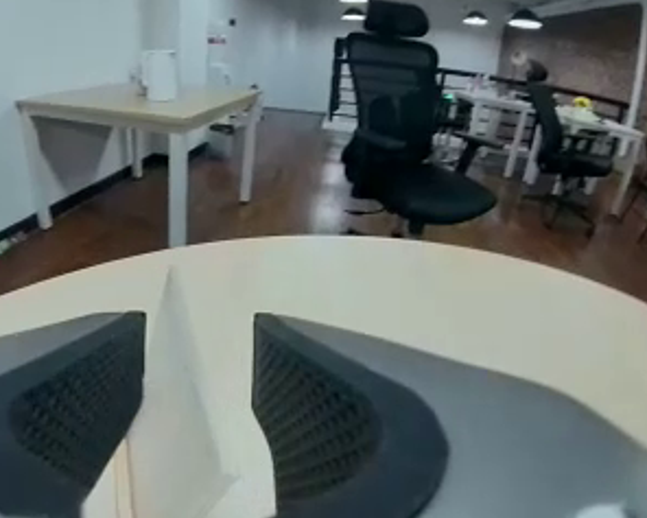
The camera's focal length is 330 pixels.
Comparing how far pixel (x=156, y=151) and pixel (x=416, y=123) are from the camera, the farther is pixel (x=156, y=151).
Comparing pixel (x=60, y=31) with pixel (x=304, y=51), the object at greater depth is pixel (x=304, y=51).
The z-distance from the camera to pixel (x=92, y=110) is 95 cm.
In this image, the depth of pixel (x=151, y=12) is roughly 173 cm.
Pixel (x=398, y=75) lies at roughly 141 cm from the camera.
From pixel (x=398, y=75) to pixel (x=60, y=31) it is 177 cm.
